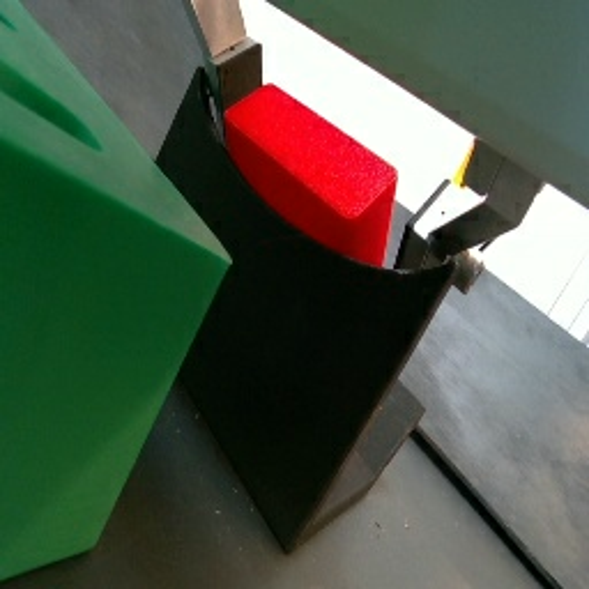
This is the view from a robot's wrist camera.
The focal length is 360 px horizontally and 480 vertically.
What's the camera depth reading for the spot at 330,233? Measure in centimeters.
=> 10.9
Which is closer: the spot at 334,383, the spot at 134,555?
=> spot at 134,555
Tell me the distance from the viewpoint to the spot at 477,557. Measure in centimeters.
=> 20.0
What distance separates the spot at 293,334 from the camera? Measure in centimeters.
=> 10.9
